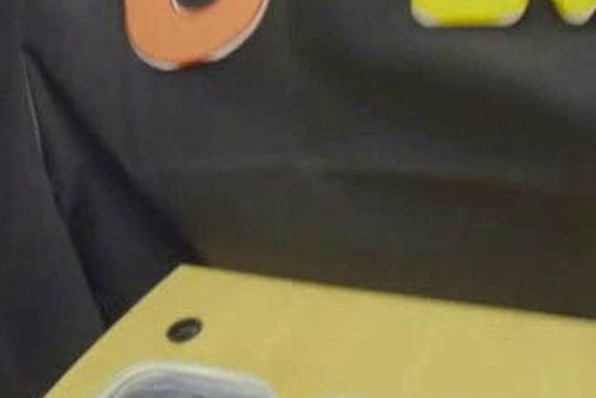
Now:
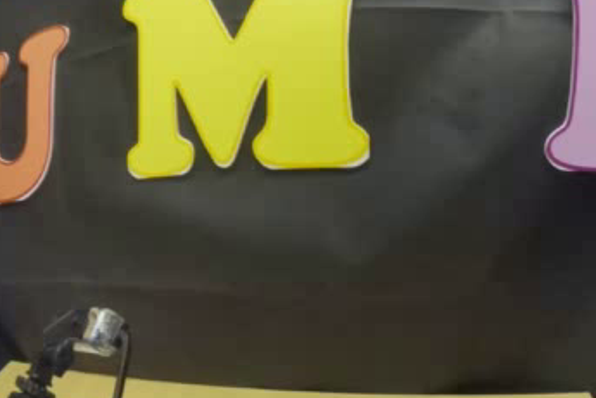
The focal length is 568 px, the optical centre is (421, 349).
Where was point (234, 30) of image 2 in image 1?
out of view
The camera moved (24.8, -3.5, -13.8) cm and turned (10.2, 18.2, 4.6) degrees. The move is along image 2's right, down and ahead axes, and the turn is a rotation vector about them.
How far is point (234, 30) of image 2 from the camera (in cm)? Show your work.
Match in image 1: out of view, so can't triangulate
Estimated depth ≈ 58.3 cm
